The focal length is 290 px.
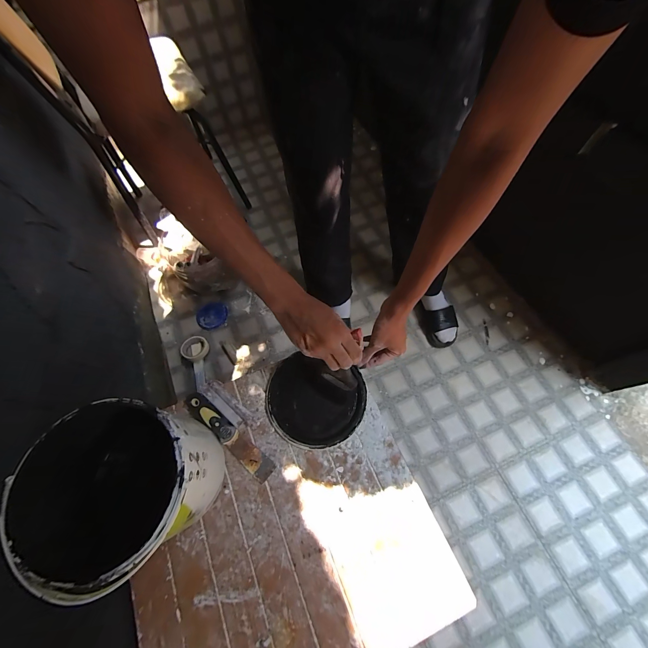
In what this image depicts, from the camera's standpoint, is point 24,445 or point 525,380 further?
point 525,380

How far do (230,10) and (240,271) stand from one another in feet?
5.21

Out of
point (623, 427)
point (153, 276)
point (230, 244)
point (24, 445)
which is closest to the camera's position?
point (230, 244)

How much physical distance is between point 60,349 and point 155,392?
1.146 ft

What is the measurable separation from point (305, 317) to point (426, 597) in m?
0.43

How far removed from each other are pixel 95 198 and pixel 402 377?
1387 millimetres

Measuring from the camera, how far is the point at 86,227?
990mm

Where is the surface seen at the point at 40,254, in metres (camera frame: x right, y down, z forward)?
(-0.665, -0.162, 0.679)

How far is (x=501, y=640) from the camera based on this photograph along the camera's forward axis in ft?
2.45

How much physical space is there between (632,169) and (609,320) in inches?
15.07

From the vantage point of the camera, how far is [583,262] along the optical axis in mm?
832

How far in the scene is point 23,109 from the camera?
2.849 ft

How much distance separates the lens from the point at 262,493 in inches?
18.82

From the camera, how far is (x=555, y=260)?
35.12 inches

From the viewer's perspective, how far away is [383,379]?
40.19 inches

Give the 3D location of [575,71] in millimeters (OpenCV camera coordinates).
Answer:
(207, -208, 238)

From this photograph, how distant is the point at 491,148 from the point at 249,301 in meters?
0.97

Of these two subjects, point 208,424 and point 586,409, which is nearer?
point 208,424

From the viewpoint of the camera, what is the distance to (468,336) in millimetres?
1068

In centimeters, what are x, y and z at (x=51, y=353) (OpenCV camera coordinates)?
(-54.7, 5.9, 58.1)

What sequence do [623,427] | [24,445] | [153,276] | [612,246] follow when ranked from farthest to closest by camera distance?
[153,276], [623,427], [612,246], [24,445]

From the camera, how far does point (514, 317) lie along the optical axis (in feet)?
3.56

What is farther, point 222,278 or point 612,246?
point 222,278
